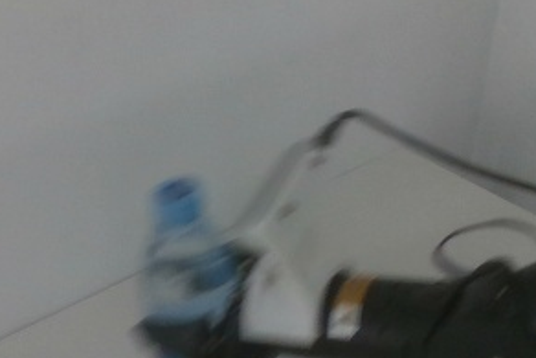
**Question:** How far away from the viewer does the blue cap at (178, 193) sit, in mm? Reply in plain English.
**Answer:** The distance between the lens and the blue cap at (178, 193) is 518 millimetres.

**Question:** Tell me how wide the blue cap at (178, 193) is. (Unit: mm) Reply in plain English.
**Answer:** The breadth of the blue cap at (178, 193) is about 28 millimetres.

